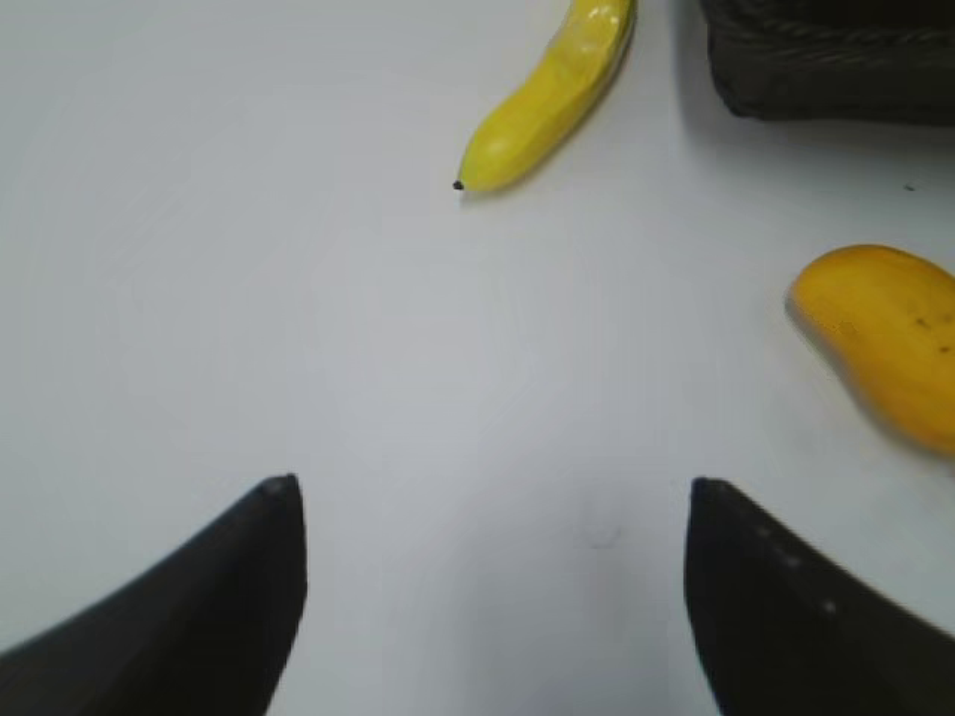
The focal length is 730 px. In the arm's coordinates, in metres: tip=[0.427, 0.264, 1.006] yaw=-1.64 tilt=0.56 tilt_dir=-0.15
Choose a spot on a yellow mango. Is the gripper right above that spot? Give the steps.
Yellow mango: pixel (881, 342)
Going straight down, the gripper lands at: (463, 502)
Error right in the picture ≈ 0.179 m
Error up in the picture ≈ 0.071 m
Picture right, in the arm's axes = (cos(yaw), sin(yaw)) = (cos(-1.64), sin(-1.64)) = (-0.069, -0.998)
Picture up, in the arm's axes = (-sin(yaw), cos(yaw)) = (0.998, -0.069)
Move = error right × picture right + error up × picture up = 0.179 × (-0.069, -0.998) + 0.071 × (0.998, -0.069) = (0.059, -0.184) m
New position = tip + move = (0.427, 0.264) + (0.059, -0.184) = (0.486, 0.080) m
Length of the move = √(0.059² + (-0.184)²) = 0.193 m
Lined up (within 0.02 m)? 0.193 ≥ 0.02, so no
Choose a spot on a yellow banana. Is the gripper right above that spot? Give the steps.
Yellow banana: pixel (545, 97)
Going straight down, the gripper lands at: (463, 502)
Error right in the picture ≈ 0.037 m
Error up in the picture ≈ 0.195 m
Picture right, in the arm's axes = (cos(yaw), sin(yaw)) = (cos(-1.64), sin(-1.64)) = (-0.069, -0.998)
Picture up, in the arm's axes = (-sin(yaw), cos(yaw)) = (0.998, -0.069)
Move = error right × picture right + error up × picture up = 0.037 × (-0.069, -0.998) + 0.195 × (0.998, -0.069) = (0.192, -0.050) m
New position = tip + move = (0.427, 0.264) + (0.192, -0.050) = (0.619, 0.214) m
Length of the move = √(0.192² + (-0.050)²) = 0.198 m
Lined up (within 0.02 m)? 0.198 ≥ 0.02, so no
